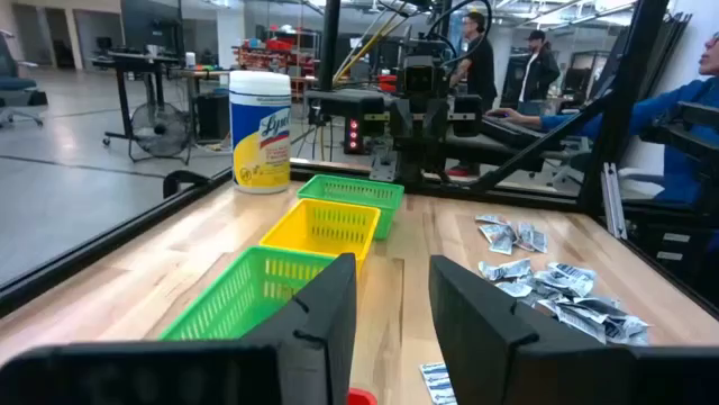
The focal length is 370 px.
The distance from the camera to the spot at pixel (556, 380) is 4.9 centimeters.
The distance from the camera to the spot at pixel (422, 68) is 52.1 centimeters.
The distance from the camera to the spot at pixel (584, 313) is 38.6 centimeters.
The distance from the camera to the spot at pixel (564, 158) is 83.6 centimeters.
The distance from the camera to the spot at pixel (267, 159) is 66.0 centimeters.
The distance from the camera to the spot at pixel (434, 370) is 31.6 centimeters.
